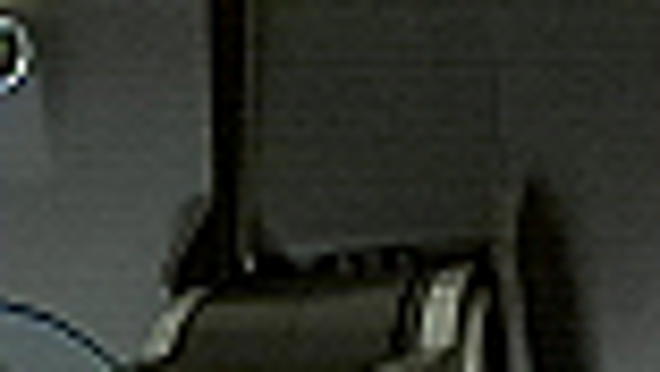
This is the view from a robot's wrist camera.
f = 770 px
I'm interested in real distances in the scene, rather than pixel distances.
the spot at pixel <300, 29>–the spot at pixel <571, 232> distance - 9.3 inches
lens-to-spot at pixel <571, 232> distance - 15.3 inches
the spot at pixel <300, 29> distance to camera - 20.6 inches
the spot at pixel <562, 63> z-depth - 15.7 inches
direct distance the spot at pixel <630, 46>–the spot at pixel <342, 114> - 7.4 inches
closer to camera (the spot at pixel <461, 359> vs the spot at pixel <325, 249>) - the spot at pixel <461, 359>
